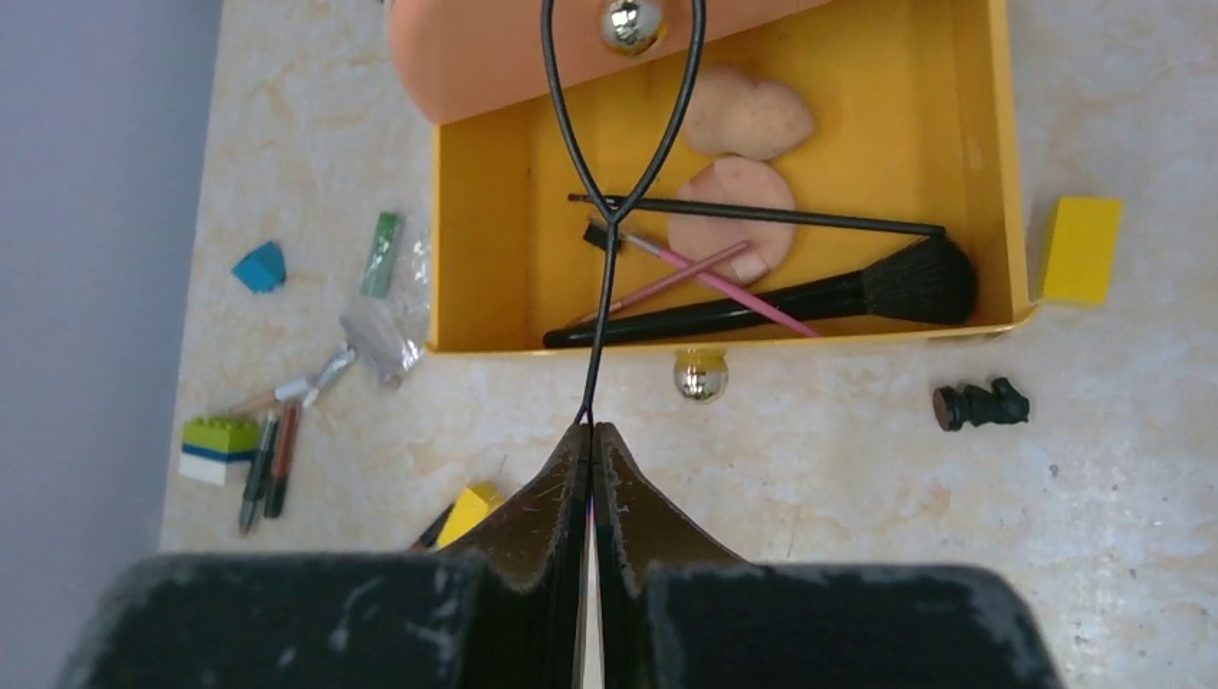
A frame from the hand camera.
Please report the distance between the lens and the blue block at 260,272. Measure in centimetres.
It's about 54.0 centimetres away.
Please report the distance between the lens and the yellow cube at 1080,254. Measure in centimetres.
It's about 29.3 centimetres away.
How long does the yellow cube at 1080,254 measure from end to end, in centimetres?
Best guess, 5.1 centimetres.
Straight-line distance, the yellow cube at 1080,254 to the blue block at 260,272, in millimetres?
I get 586 millimetres.
